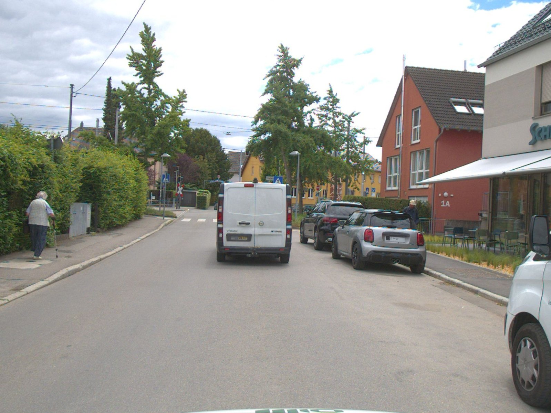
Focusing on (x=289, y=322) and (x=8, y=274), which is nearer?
(x=289, y=322)

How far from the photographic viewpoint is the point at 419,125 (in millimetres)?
34746

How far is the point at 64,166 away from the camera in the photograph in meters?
16.3

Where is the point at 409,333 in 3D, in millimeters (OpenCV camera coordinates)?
(1633, 1472, 6793)

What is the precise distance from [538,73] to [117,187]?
55.2 feet

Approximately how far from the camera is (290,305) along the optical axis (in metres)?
8.27

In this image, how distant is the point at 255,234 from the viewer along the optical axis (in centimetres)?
1302

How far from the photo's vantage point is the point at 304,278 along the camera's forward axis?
11.2m

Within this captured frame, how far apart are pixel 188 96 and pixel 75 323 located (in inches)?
1572

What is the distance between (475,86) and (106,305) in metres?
31.7

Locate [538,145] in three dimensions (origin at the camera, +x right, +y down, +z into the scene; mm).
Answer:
(8917, -1989, 18945)

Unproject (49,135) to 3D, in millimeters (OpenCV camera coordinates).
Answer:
(-6582, -1959, 16114)

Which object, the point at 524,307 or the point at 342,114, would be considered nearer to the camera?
the point at 524,307

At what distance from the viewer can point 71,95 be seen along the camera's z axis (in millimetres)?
39088

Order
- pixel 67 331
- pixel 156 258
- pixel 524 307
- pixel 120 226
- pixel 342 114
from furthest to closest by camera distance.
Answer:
pixel 342 114, pixel 120 226, pixel 156 258, pixel 67 331, pixel 524 307

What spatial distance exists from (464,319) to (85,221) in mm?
15307

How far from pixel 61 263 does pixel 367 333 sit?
8209 millimetres

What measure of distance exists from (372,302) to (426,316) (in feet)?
3.33

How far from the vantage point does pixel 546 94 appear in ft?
62.4

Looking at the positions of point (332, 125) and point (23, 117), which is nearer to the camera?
point (23, 117)

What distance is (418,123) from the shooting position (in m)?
34.7

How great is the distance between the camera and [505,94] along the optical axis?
2103 centimetres

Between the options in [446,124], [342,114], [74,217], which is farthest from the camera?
[342,114]
